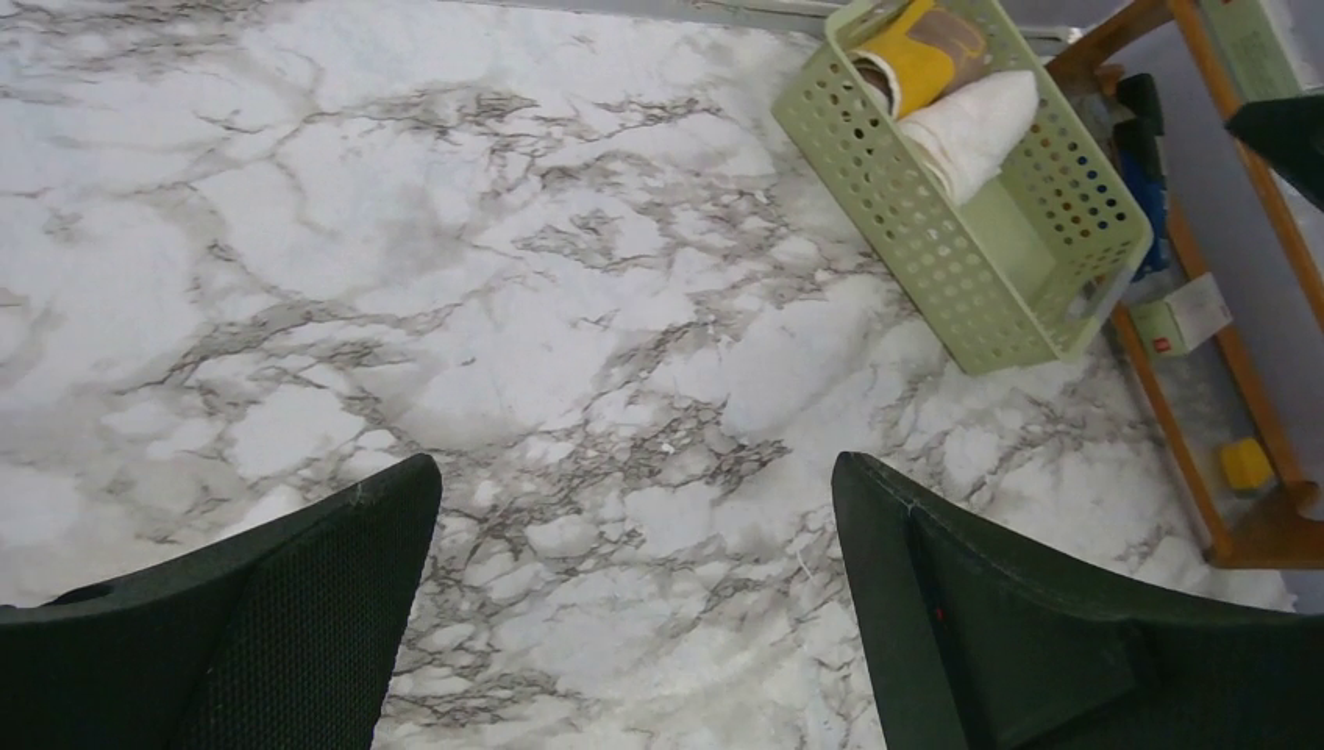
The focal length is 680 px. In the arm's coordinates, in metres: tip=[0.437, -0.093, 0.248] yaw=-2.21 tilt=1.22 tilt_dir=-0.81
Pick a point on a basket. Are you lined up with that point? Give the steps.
Basket: at (1023, 319)
Going straight down, the gripper lands at: (455, 543)
Gap right in the picture ≈ 0.358 m
Gap up in the picture ≈ 0.158 m
Picture right, in the arm's axes = (cos(yaw), sin(yaw)) = (cos(-2.21), sin(-2.21)) = (-0.597, -0.803)
Picture up, in the arm's axes = (-sin(yaw), cos(yaw)) = (0.803, -0.597)
Move = gap right × picture right + gap up × picture up = 0.358 × (-0.597, -0.803) + 0.158 × (0.803, -0.597) = (-0.087, -0.382) m
New position = tip + move = (0.437, -0.093) + (-0.087, -0.382) = (0.350, -0.475) m
Distance to move = √((-0.087)² + (-0.382)²) = 0.392 m
Lined up (within 0.02 m)? 0.392 ≥ 0.02, so no
